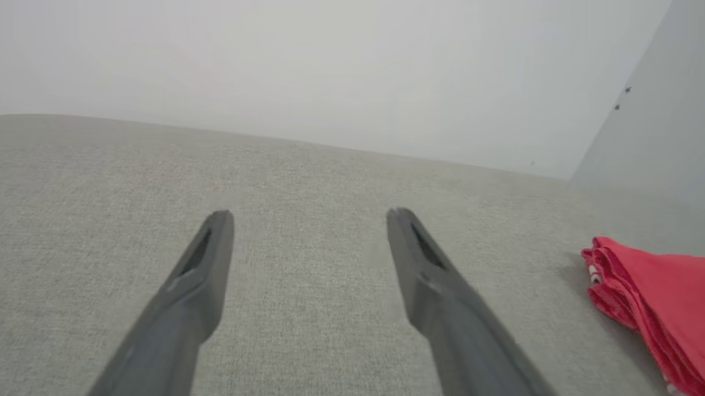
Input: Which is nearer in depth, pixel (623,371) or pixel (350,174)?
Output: Pixel (623,371).
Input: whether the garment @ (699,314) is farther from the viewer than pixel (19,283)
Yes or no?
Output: Yes.
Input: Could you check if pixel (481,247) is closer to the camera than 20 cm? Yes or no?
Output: No.
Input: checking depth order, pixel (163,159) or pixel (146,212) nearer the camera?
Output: Pixel (146,212).
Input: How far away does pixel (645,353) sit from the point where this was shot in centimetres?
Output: ~28.2 cm.
